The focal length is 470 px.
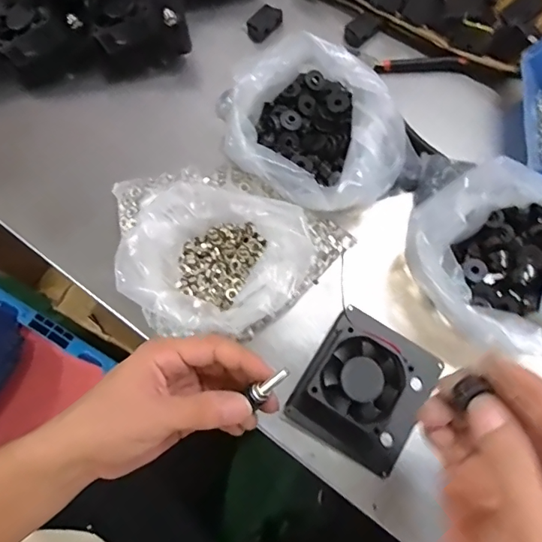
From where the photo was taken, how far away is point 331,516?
0.59m

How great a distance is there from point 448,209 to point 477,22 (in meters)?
0.21

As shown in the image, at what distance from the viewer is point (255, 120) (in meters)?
0.40

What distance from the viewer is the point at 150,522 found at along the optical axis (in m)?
0.64

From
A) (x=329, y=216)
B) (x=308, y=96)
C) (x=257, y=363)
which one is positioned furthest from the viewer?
(x=308, y=96)

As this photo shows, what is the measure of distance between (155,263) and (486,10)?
375 millimetres

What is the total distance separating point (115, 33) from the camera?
444 mm

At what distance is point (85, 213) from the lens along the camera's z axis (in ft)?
1.46

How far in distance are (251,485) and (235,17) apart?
22.82 inches

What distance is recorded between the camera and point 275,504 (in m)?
0.63

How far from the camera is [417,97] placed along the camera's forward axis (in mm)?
469

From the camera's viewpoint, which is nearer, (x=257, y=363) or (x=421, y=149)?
(x=257, y=363)

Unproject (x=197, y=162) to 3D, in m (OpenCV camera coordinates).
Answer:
(-0.078, -0.116, 0.505)

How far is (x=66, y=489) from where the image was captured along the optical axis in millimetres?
311

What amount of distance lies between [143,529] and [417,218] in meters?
0.56

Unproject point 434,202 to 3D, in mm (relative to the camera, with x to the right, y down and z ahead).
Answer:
(120, -50, 346)

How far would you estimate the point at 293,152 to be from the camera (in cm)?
40.3

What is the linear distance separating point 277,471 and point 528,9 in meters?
0.60

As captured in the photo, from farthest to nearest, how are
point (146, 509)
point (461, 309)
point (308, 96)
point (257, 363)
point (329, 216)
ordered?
1. point (146, 509)
2. point (308, 96)
3. point (329, 216)
4. point (461, 309)
5. point (257, 363)

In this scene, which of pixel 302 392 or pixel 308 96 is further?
pixel 308 96

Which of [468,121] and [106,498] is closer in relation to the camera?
[468,121]

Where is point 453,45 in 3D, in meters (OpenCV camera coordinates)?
(0.172, -0.213, 0.446)

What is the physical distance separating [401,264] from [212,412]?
21.4 centimetres
